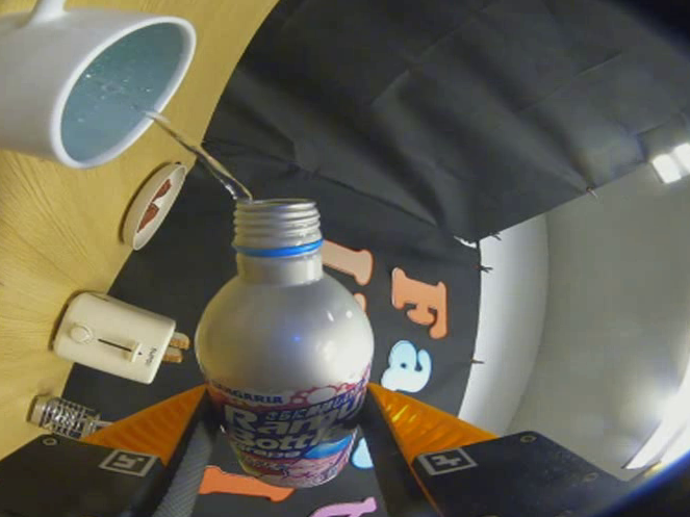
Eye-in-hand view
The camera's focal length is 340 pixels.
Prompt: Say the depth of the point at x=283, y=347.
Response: about 0.099 metres

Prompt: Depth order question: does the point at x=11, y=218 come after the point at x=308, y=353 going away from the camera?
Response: yep

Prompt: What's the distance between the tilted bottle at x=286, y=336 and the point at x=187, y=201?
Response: about 0.918 metres

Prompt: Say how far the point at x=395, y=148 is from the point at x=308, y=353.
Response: about 0.941 metres

